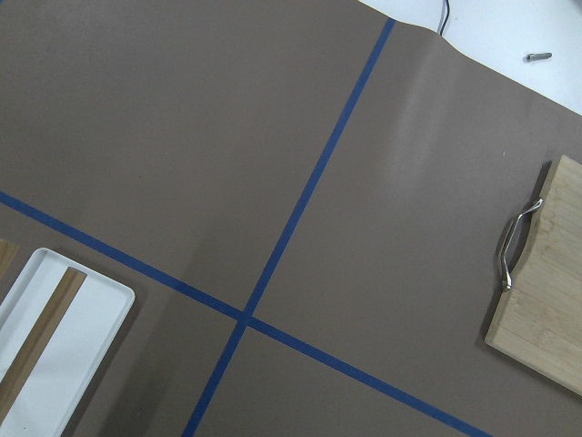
[INFO] depth to the point at (37, 280) (millimetres): 409
[INFO] camera-to-point at (444, 173) distance (millimetres): 486
[INFO] farther of the point at (551, 155) and the point at (265, 299): point at (551, 155)
[INFO] depth reading for the point at (245, 195) (millimetres): 452
[INFO] depth to the point at (83, 251) (millimetres): 421
[INFO] the point at (450, 404) distance to camera (millimetres): 433
